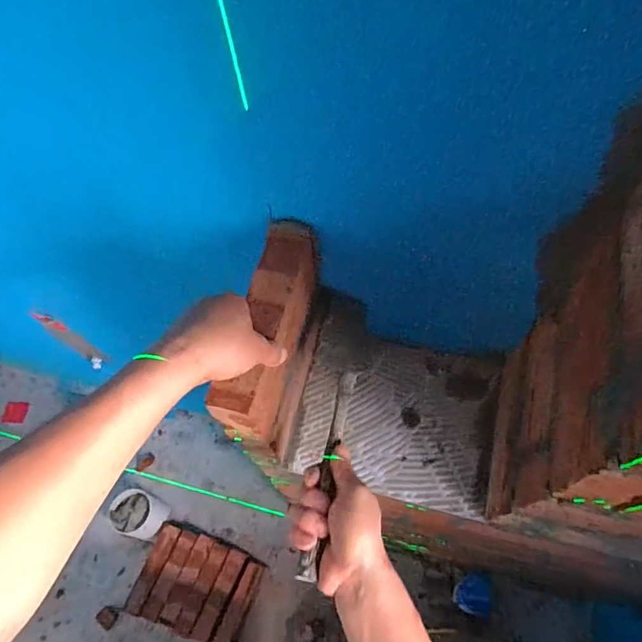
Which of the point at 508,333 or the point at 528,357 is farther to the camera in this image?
the point at 508,333

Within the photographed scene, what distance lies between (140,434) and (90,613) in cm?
130.7

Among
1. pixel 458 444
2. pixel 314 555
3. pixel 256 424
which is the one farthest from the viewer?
pixel 458 444

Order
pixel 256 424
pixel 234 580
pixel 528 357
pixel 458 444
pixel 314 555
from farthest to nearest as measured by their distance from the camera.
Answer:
pixel 234 580 > pixel 458 444 > pixel 528 357 > pixel 256 424 > pixel 314 555

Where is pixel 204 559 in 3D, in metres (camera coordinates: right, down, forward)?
(-0.309, 0.634, 1.232)

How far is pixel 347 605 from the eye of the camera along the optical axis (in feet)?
1.314

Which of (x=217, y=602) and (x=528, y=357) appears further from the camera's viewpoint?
(x=217, y=602)

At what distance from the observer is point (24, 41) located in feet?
3.404

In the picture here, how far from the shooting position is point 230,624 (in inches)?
46.68

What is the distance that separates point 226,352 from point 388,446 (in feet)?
1.110

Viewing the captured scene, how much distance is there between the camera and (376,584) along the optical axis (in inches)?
15.49

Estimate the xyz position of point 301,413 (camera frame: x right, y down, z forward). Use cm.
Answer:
(-2.7, 13.0, 65.6)

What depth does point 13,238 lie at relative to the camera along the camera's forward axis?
1.527 m

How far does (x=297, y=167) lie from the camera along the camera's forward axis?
3.599 feet

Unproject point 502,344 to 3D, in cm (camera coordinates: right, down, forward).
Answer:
(25.2, 3.3, 64.6)

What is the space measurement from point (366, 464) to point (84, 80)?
41.59 inches

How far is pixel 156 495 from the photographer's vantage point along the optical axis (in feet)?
4.457

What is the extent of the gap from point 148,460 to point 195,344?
1240mm

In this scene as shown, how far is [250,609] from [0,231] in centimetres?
136.1

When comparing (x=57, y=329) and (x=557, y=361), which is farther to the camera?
(x=57, y=329)

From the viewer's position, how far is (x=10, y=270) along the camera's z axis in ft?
5.179

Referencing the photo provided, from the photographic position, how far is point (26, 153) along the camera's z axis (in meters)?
1.369

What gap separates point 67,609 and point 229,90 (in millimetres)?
1429
